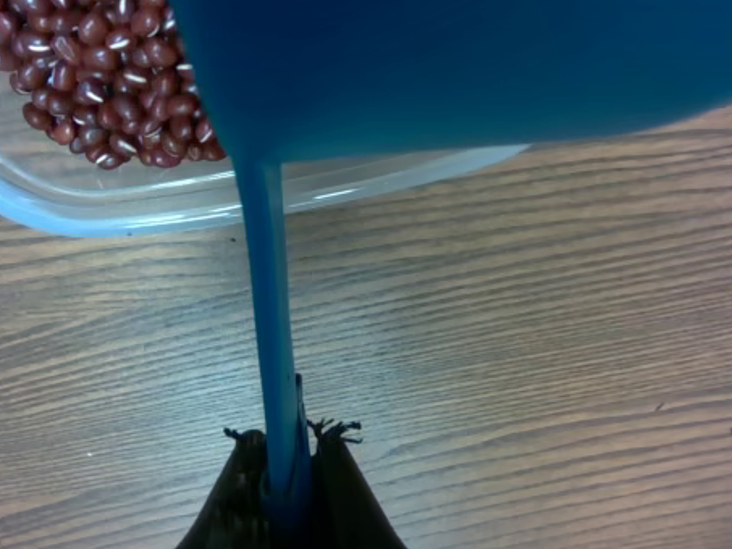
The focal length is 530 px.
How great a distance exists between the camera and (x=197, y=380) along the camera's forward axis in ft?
0.73

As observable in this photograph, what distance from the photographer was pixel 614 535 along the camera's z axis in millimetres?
297

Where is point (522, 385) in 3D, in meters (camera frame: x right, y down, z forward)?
(0.070, 0.050, 0.246)

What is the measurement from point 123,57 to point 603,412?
24.9 cm

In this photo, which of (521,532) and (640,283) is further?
(521,532)

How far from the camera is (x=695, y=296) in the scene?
0.24 m

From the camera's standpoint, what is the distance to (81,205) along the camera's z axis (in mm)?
115

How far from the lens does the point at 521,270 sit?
222 millimetres

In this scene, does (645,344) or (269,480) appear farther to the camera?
(645,344)

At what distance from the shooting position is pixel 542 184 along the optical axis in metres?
0.21

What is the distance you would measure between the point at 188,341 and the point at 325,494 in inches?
6.28

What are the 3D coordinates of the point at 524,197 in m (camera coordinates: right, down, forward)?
(0.060, -0.030, 0.209)

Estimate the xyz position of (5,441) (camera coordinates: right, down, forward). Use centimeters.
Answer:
(-16.3, 7.6, 22.0)

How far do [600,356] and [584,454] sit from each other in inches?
2.24

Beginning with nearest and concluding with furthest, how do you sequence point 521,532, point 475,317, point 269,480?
point 269,480, point 475,317, point 521,532

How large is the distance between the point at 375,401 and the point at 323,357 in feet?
0.11

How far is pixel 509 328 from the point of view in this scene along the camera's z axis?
0.764ft

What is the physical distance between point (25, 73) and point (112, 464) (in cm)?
18.2

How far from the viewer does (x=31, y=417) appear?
21.7 centimetres

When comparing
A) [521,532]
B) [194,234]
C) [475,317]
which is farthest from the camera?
[521,532]

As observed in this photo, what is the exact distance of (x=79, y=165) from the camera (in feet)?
0.57

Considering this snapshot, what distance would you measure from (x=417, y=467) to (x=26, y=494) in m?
0.19

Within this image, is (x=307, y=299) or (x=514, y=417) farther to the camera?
(x=514, y=417)
